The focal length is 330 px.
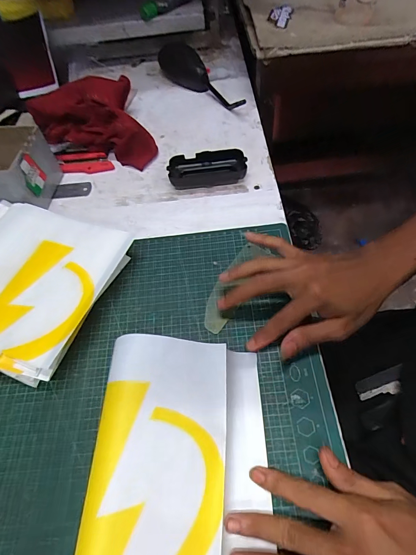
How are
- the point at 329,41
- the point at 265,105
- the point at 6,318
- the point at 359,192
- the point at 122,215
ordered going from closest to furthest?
the point at 6,318, the point at 122,215, the point at 329,41, the point at 265,105, the point at 359,192

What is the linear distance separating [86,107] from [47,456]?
1.600 feet

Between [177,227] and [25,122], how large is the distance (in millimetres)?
432

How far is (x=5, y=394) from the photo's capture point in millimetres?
345

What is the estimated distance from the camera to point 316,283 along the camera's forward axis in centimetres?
31.2

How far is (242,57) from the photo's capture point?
782 mm

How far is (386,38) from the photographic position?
20.06 inches

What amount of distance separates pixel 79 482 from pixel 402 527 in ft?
0.832

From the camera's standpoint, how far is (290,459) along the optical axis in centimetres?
28.9

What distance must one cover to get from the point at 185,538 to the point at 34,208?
1.344 ft

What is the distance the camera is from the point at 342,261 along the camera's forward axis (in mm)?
337

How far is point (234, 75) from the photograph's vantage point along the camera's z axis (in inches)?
27.07

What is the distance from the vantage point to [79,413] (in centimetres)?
32.5

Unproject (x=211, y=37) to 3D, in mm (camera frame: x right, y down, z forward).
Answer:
(7, -554, 763)

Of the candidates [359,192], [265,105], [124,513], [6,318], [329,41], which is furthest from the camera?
[359,192]

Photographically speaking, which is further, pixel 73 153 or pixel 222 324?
pixel 73 153

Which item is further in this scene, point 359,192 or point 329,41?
point 359,192

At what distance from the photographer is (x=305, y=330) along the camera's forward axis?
0.321m

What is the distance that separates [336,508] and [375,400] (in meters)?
0.199

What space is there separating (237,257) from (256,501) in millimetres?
250

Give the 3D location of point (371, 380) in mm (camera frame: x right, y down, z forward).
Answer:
(200, 125, 403)

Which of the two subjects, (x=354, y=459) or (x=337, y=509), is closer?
(x=337, y=509)

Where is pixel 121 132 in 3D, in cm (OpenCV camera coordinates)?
(-14.1, -23.5, 53.5)
